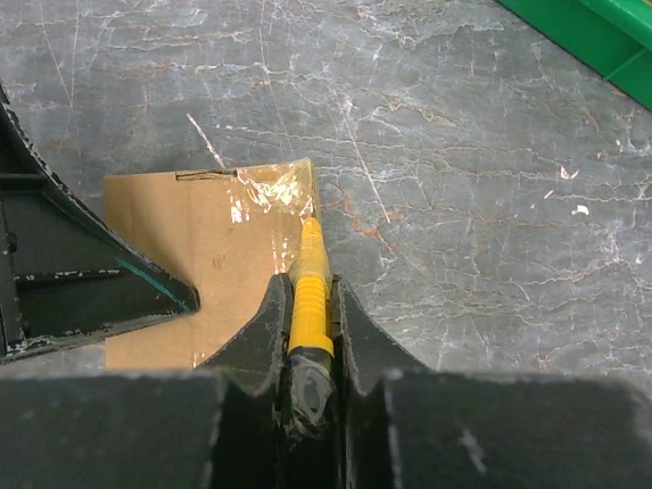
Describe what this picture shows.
A black gripper holds a yellow tool with clear tape on it over a taped brown cardboard box on a grey marbled surface, with part of a green plastic object in the top right corner.
How far is the point at (240, 355) from me, looking through this camera? [meters]
0.086 m, roughly.
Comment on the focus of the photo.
The box and the grey surface are fairly sharp, while the nearest parts of the gripper at the bottom are blurry.
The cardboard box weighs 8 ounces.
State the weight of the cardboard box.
8 ounces
How far away does the yellow utility knife at (312, 286) sit from the point where this was shot? [meters]
That's 0.125 m.
How far does the camera sit from the point at (579, 329)? [meters]
0.271 m, roughly.
